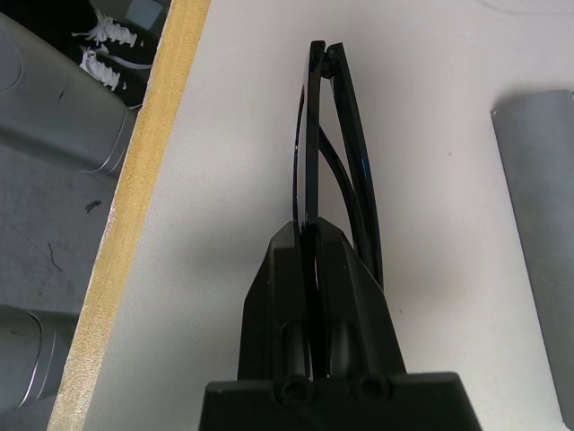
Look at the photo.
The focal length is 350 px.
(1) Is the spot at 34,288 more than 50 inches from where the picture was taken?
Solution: No
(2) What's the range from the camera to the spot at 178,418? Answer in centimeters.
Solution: Roughly 12.7 centimeters
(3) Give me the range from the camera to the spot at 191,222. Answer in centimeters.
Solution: Roughly 14.2 centimeters
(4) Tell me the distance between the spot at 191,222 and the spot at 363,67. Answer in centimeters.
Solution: Roughly 11.0 centimeters
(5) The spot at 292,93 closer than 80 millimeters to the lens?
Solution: No
